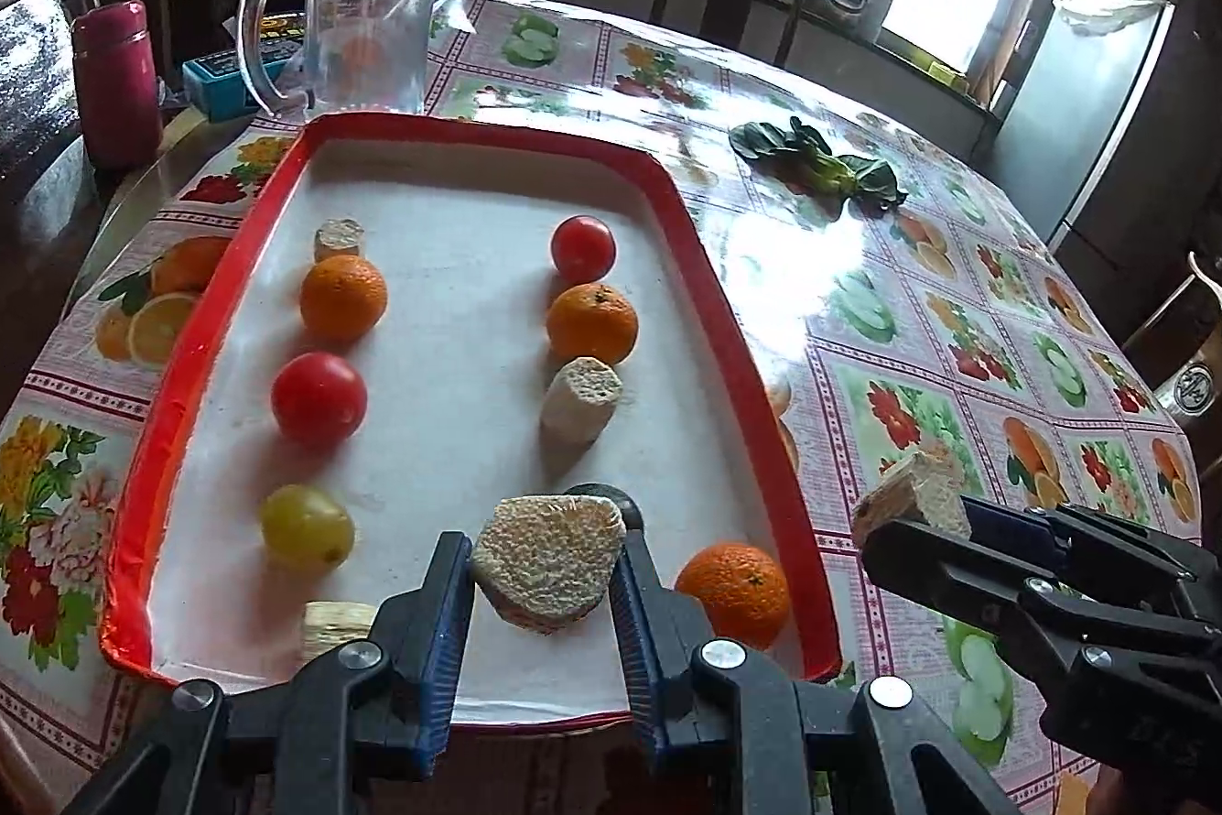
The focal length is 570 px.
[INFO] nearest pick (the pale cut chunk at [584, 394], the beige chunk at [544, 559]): the beige chunk
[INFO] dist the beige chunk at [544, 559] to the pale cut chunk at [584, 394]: 9 centimetres
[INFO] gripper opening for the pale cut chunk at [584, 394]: 2 centimetres
